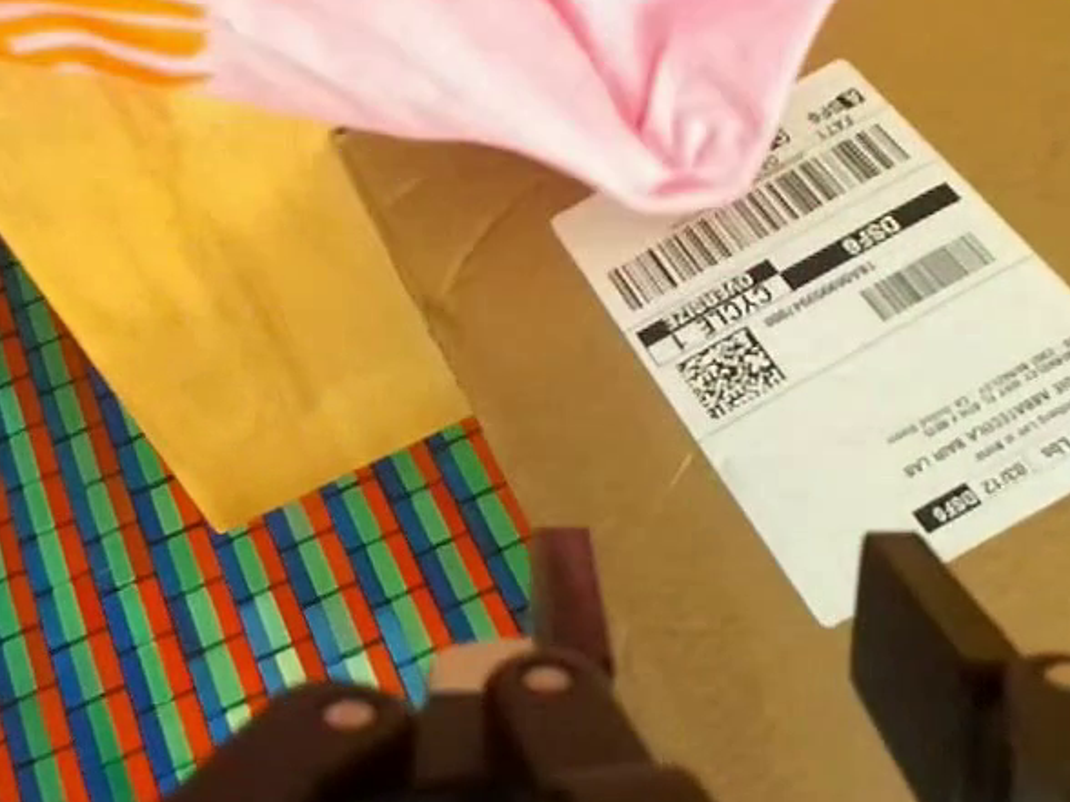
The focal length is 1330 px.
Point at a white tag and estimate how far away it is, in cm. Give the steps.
Location: (903, 386)
Endpoints: (700, 440), (1009, 228)
Apparent size = sqrt((1009 - 700)**2 + (440 - 228)**2) = 375 px
Real size ~ 10.1 cm
Depth = focal length * real size / apparent size = 1330 * 10.1 / 375 = 35.8 cm
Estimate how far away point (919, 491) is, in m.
0.32
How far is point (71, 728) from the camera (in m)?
0.84
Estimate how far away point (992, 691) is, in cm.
13.2
